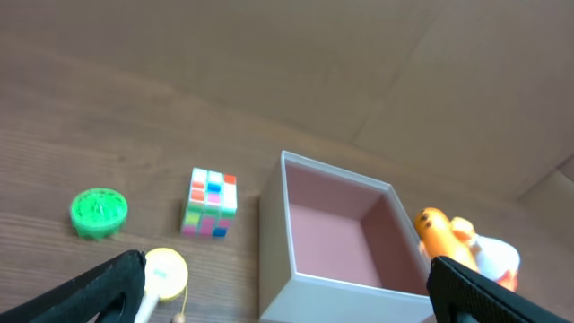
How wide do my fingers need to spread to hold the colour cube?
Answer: 0.055 metres
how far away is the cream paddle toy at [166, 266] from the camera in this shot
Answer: 0.293 metres
